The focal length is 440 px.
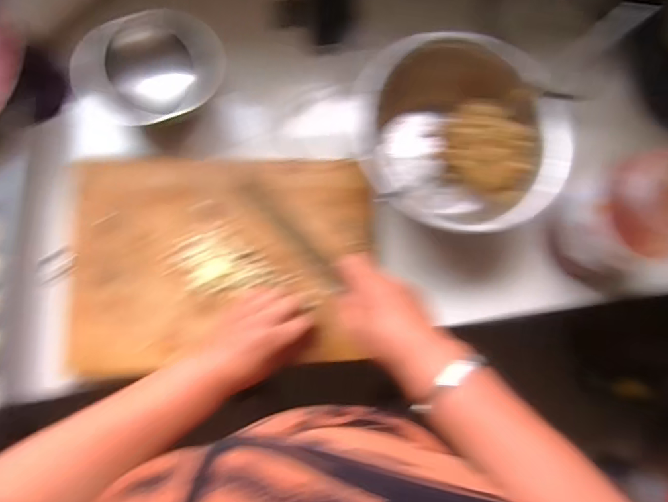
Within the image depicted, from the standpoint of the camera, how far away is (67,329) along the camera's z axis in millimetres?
500

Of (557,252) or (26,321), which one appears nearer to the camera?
(26,321)

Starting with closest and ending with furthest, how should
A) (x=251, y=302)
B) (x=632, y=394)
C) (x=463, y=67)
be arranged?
(x=251, y=302)
(x=463, y=67)
(x=632, y=394)

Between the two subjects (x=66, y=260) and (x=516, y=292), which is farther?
(x=516, y=292)

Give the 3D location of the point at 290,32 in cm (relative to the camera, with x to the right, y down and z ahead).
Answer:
(-5.9, -30.4, 62.9)

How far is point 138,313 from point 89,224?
0.116 meters

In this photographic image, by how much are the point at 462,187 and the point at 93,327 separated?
18.98 inches

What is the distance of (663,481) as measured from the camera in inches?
42.29

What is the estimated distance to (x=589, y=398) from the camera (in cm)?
129.6

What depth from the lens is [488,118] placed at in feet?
1.846

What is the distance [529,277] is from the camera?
58.7 cm

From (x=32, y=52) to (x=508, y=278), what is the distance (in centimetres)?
61.9

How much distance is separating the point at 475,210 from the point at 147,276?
1.369 feet

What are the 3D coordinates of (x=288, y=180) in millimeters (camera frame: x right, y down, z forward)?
(-56, -88, 559)

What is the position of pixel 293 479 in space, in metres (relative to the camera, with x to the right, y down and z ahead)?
(-0.020, 0.117, 0.225)

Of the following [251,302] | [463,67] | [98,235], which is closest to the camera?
[251,302]

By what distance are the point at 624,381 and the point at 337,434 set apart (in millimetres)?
1276

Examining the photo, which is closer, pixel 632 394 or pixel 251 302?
pixel 251 302

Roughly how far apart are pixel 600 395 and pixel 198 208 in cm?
129.7

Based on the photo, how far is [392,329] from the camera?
395 mm

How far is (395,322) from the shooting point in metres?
0.396

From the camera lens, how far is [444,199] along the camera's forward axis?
0.606m

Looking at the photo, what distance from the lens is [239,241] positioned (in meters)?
0.537
